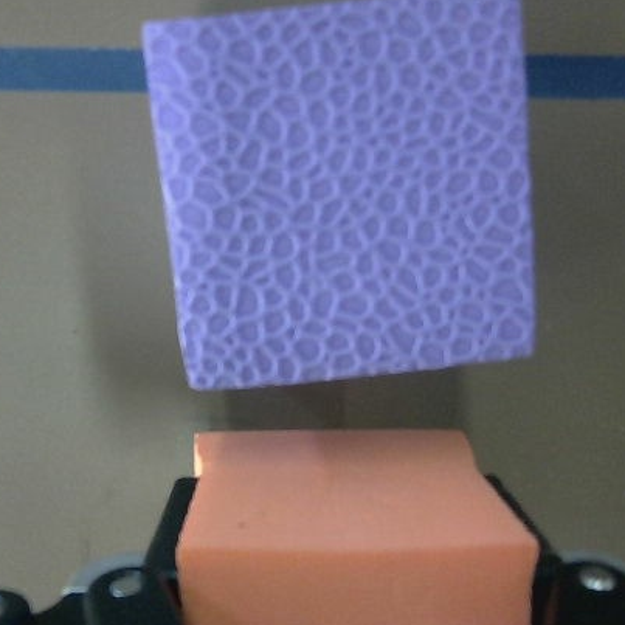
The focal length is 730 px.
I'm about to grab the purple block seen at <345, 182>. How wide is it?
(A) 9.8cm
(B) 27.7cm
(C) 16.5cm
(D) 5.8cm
D
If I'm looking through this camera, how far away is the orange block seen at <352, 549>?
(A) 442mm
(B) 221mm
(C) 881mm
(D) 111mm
D
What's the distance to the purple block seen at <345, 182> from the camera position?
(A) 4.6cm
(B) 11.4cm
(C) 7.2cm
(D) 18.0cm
B
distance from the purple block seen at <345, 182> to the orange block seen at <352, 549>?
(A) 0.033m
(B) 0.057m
B
